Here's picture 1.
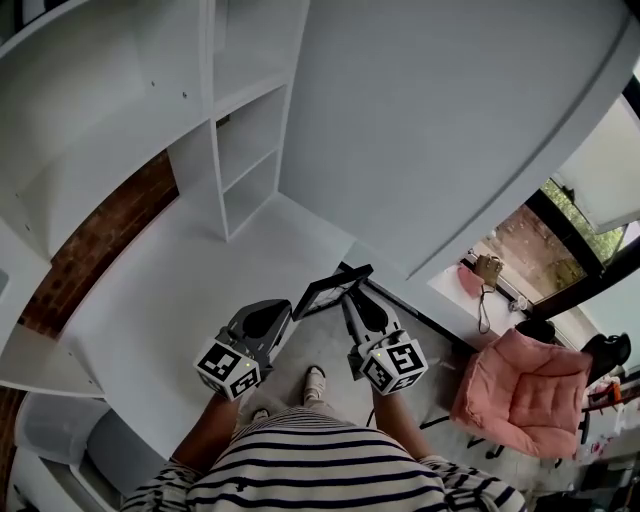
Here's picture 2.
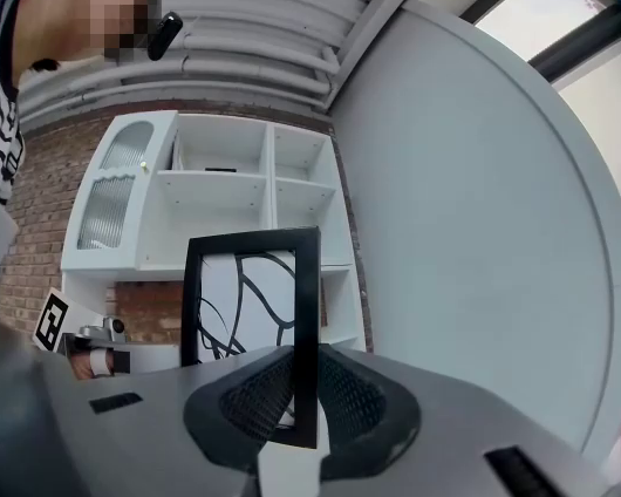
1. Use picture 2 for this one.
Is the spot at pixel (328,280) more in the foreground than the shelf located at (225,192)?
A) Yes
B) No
B
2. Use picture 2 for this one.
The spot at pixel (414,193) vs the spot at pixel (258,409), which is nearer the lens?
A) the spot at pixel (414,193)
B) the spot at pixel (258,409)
B
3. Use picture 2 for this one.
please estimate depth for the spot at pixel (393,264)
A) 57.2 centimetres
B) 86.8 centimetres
B
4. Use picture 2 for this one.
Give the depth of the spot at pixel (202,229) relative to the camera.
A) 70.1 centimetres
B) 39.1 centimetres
A
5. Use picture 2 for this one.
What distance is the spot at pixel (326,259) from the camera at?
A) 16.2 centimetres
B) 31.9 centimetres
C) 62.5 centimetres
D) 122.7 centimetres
C
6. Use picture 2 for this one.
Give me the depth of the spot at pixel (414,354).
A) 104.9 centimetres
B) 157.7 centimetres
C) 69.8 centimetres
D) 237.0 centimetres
C
